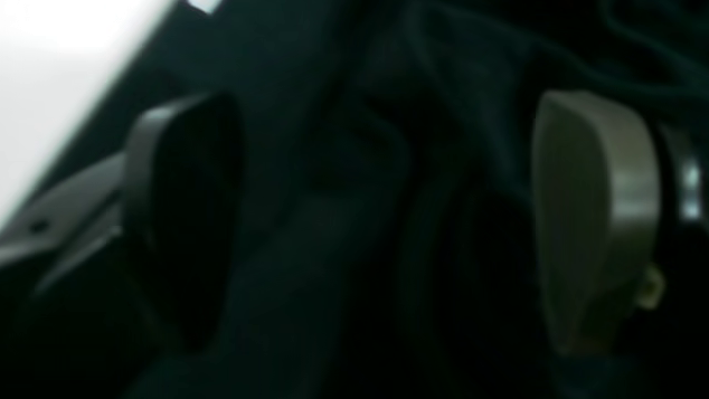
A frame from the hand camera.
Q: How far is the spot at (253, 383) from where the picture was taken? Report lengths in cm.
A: I'd say 15.4 cm.
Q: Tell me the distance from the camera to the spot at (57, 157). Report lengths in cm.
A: I'd estimate 14.6 cm.
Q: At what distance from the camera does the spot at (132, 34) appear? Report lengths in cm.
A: The camera is 14.3 cm from the spot at (132, 34).
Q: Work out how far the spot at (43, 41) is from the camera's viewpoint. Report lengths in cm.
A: Somewhere near 14.2 cm.
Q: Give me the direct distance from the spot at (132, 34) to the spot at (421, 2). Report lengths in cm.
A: approx 6.8 cm
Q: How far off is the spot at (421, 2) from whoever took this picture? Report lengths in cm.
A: Roughly 14.4 cm from the viewpoint.
